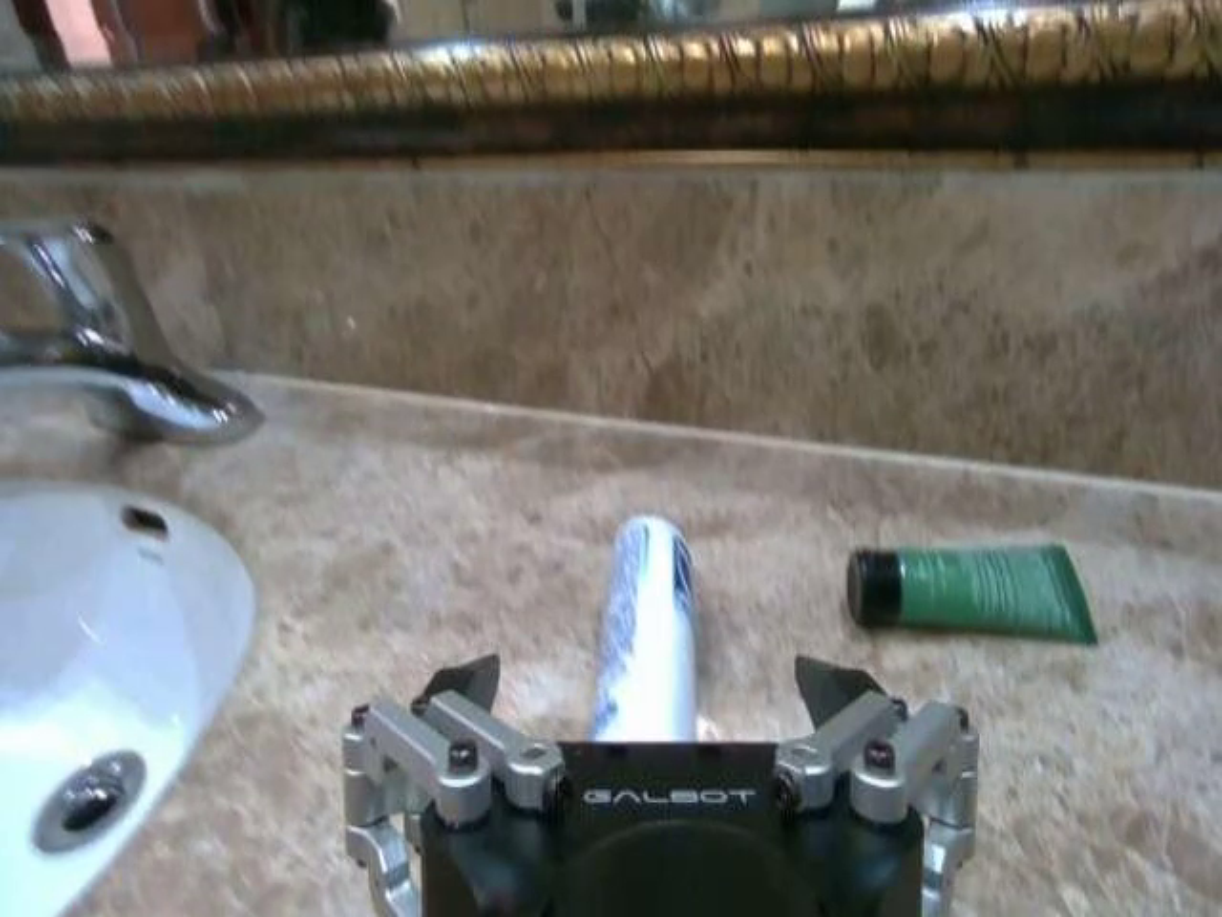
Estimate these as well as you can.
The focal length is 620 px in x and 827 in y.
Prompt: Looking at this picture, how long is the green tube?
Response: 10.3 cm

Prompt: Range to the green tube?
Response: 26.5 cm

